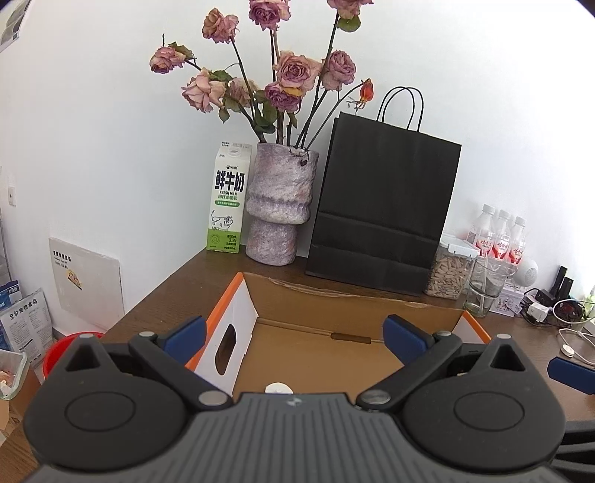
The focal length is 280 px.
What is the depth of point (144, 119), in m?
0.615
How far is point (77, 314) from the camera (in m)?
0.878
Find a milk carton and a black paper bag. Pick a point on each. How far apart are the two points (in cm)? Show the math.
Milk carton: pixel (227, 201), depth: about 56.0 cm
Black paper bag: pixel (383, 208), depth: about 51.4 cm
Gap in the image plane: about 31.2 cm
Depth gap = 56.0 - 51.4 = 4.6 cm
Distance = sqrt(gap in the image plane^2 + depth gap^2) = sqrt(31.2^2 + 4.6^2) = 31.5 cm
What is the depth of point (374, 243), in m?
0.533
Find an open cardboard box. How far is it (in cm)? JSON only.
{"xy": [298, 294], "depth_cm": 36.0}
